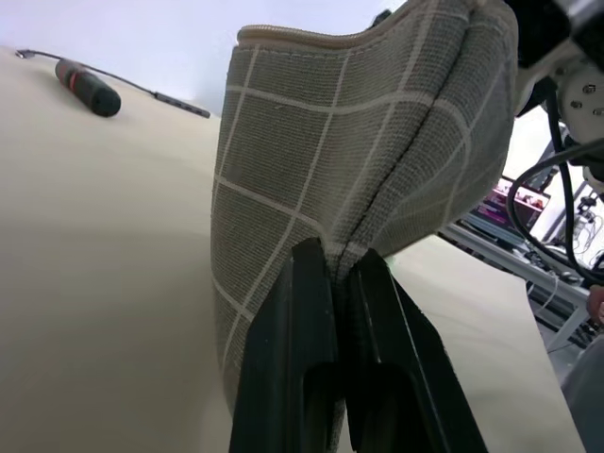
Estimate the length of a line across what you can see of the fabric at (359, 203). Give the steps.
Real span ≈ 9.9 cm
Endpoints: (212, 203), (477, 203)
Span in the image = 477 − 212 = 265 px
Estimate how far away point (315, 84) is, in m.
0.119
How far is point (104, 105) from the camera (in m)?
0.377
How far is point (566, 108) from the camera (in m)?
0.219
